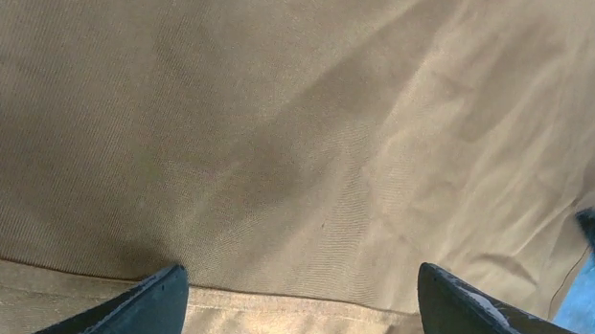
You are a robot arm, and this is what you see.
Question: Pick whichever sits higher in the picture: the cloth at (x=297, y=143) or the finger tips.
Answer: the cloth at (x=297, y=143)

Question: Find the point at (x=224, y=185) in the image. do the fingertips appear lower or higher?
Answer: lower

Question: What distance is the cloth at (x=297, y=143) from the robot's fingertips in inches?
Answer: 2.0 inches

